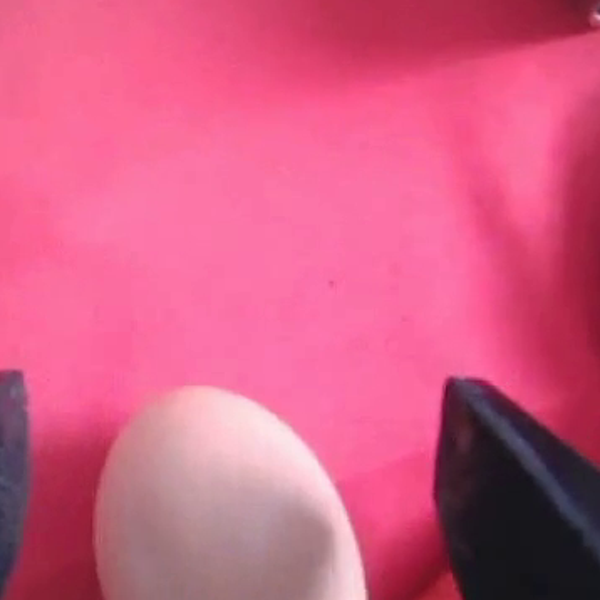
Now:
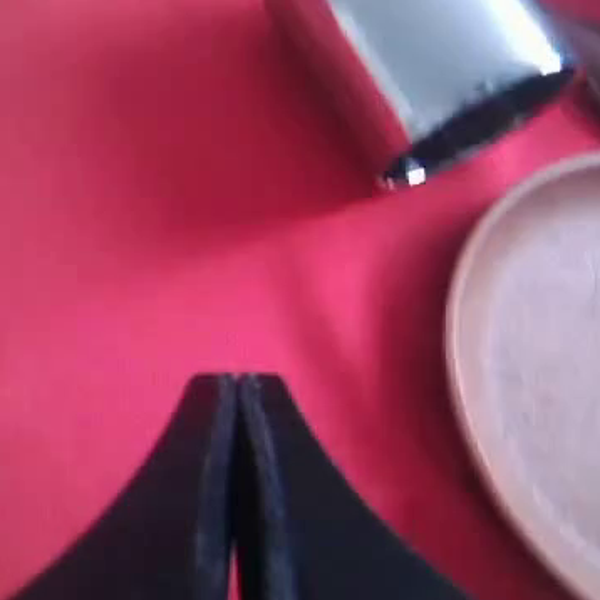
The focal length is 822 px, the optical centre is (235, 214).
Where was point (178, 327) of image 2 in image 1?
[323, 161]
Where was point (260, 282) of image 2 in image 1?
[426, 120]
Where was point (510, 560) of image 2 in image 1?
out of view
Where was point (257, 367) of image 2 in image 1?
[412, 222]
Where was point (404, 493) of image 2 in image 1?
[571, 393]
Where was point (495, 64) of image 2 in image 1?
out of view
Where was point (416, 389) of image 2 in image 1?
[599, 275]
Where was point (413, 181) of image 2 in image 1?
out of view
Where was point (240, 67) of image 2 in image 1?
out of view
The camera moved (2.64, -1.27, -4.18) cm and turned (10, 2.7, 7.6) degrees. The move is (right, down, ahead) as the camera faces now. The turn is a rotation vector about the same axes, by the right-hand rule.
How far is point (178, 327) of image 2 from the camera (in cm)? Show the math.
Same point in image 1: (323, 161)
Lens distortion: small
Without the rotation = (323, 161) rotated by (-10, -2.7, -7.6) degrees = (286, 296)
Shift in x = 286 - 178 = 108 px
Pixels from centre = 286 - 235 = 51 px
Depth = (focal length * move right - pixels from centre * move ahead) / shift = (822 * 2.64 - 51 * (-4.18)) / 108 = (2170.08 - (-213.18)) / 108 = 2383.26 / 108 = 22.1 cm
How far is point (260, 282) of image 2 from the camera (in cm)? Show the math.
Same point in image 1: (426, 120)
Lens distortion: small
Without the rotation = (426, 120) rotated by (-10, -2.7, -7.6) degrees = (380, 242)
Shift in x = 380 - 260 = 120 px
Pixels from centre = 380 - 235 = 145 px
Depth = (focal length * move right - pixels from centre * move ahead) / shift = (822 * 2.64 - 145 * (-4.18)) / 120 = (2170.08 - (-606.1)) / 120 = 2776.18 / 120 = 23.1 cm
